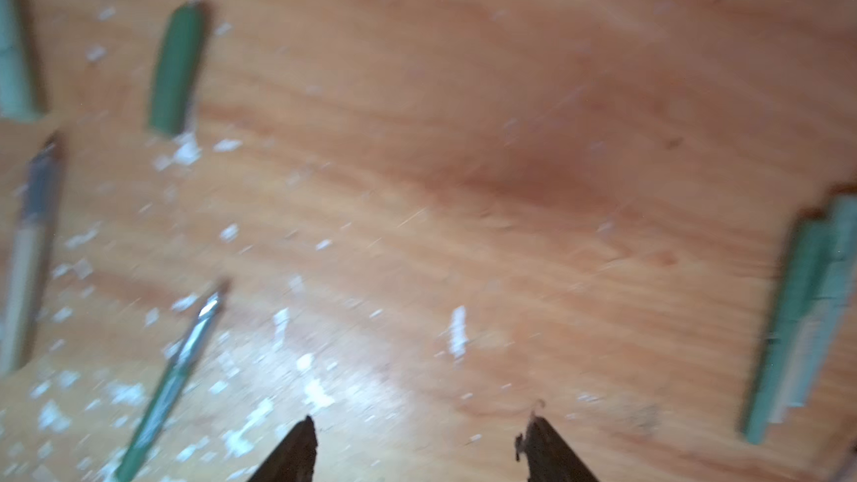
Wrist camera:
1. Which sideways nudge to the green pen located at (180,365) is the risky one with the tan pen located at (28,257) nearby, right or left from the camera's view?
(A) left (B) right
A
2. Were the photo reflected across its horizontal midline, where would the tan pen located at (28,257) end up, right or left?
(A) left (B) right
A
